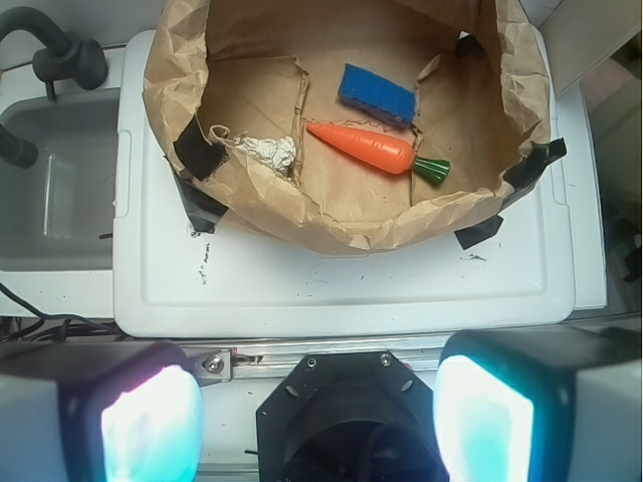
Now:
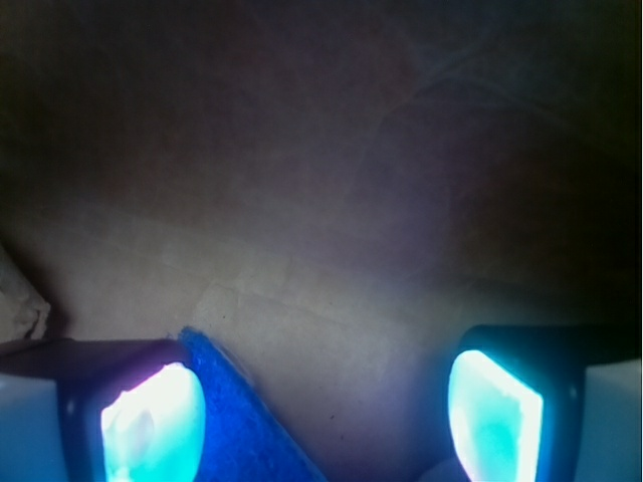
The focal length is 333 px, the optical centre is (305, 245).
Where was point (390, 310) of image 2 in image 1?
[388, 53]
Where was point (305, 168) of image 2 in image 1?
[358, 20]
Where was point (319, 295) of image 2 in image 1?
[370, 55]
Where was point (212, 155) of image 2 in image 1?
[334, 25]
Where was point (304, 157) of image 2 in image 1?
[358, 17]
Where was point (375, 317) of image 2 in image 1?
[385, 56]
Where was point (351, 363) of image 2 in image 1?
[383, 68]
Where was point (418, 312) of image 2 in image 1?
[396, 51]
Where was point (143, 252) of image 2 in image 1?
[320, 59]
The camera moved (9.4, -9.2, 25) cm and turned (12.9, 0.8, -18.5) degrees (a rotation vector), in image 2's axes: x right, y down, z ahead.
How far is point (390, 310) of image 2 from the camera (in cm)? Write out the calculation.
In image 1: (388, 53)
Lens distortion: too large to triangulate
Estimated depth: about 8.2 cm
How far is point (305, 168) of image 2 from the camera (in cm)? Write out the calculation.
In image 1: (358, 20)
Lens distortion: too large to triangulate
Estimated depth: about 7.3 cm
